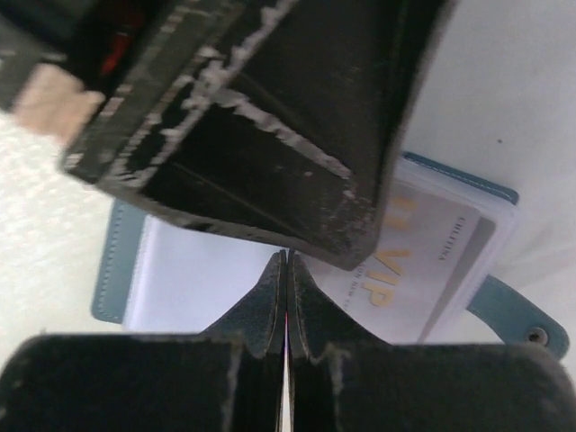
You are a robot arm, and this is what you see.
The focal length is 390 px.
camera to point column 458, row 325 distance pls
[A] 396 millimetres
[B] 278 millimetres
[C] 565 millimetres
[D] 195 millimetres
[D]
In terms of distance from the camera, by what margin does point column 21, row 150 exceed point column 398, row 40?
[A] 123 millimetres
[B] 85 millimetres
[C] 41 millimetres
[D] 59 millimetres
[D]
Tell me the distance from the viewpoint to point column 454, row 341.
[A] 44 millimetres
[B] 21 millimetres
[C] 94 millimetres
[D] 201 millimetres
[D]
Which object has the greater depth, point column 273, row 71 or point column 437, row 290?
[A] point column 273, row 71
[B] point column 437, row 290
[B]
